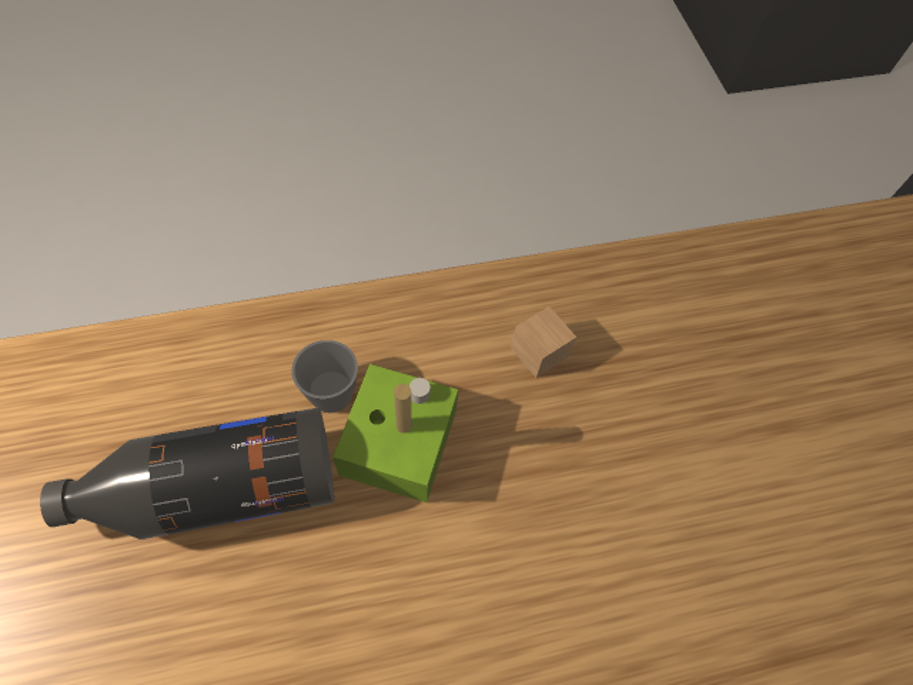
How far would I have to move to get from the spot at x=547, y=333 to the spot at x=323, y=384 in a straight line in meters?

about 0.180 metres

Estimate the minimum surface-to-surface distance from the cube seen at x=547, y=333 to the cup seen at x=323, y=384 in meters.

about 0.127 metres

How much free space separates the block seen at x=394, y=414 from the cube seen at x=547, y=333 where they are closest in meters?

about 0.071 metres

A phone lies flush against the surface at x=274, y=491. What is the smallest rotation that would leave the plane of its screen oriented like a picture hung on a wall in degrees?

about 38 deg

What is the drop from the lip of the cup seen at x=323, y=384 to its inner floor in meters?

about 0.037 metres

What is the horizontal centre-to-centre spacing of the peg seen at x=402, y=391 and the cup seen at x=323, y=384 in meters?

about 0.074 metres

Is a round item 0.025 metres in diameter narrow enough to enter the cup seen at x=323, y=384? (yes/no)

yes

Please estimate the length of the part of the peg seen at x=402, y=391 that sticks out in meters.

about 0.058 metres

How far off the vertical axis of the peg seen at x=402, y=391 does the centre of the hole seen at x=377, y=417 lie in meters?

about 0.020 metres

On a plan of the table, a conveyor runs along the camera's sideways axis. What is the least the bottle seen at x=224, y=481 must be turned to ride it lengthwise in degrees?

about 12 deg

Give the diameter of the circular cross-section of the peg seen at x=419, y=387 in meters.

about 0.015 metres

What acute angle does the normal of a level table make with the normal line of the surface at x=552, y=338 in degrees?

about 0 deg

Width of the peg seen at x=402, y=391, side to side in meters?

about 0.011 metres

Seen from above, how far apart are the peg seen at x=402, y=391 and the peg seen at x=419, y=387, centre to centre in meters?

about 0.027 metres

